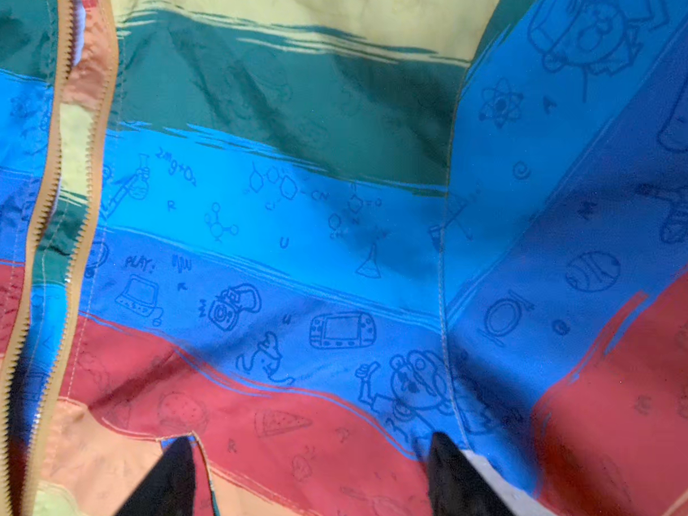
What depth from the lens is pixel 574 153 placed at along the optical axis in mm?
168

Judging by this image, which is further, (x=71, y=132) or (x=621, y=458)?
(x=71, y=132)

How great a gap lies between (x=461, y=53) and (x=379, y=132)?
0.149 ft

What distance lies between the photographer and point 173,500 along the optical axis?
0.284 feet

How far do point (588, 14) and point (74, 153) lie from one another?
26.2cm

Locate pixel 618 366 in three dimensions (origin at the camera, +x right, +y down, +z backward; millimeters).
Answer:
(106, 39, -168)

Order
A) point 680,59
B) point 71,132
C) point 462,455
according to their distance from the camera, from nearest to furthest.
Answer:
point 462,455 < point 680,59 < point 71,132

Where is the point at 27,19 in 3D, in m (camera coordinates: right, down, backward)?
(-0.191, -0.134, -0.198)

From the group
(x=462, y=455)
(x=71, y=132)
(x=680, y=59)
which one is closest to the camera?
(x=462, y=455)

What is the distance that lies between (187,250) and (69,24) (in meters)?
0.144

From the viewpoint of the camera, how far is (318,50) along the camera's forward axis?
0.176 metres

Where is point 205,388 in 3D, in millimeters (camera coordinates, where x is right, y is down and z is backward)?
(-74, 65, -197)

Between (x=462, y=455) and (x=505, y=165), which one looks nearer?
(x=462, y=455)

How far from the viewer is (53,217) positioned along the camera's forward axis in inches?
8.27

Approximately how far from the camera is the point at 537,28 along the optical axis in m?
0.167

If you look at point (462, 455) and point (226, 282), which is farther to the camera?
point (226, 282)

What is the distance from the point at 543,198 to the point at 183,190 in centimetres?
17.0

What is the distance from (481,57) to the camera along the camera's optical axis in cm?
17.0

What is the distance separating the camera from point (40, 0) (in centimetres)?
19.5

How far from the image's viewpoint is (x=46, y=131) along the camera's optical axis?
0.204 meters

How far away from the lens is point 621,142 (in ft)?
0.541

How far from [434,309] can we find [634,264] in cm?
7.6
